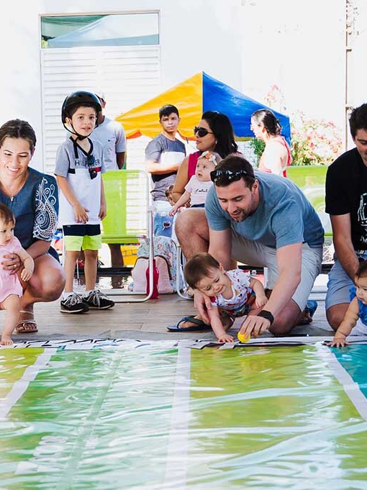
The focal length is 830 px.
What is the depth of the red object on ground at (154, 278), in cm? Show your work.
Edges: (154, 258), (154, 299)
True span ≈ 27.7 cm
Apparent span = 299 - 258 = 41 px
Depth = focal length × true span / apparent span = 830 × 27.7 / 41 = 560.8 cm
